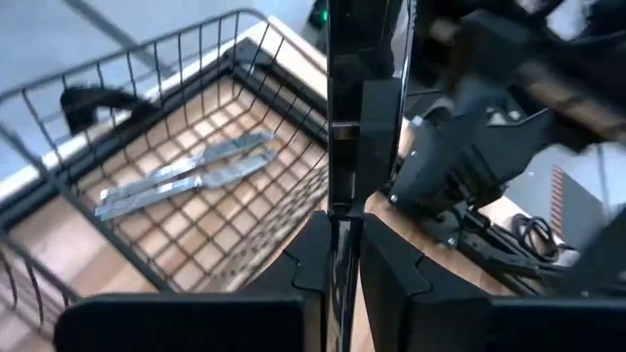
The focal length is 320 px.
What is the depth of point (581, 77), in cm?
13.6
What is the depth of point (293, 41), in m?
0.56
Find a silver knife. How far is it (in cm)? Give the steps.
Pixel: (218, 152)
Edges: (101, 198), (267, 133)
Span in the image = √((267 − 101)² + (198 − 133)²) = 178 px
True span ≈ 21.6 cm
Distance from the camera = focal length × true span ÷ span in the image = 320 × 21.6 ÷ 178 = 38.8 cm
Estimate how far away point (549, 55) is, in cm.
14.1
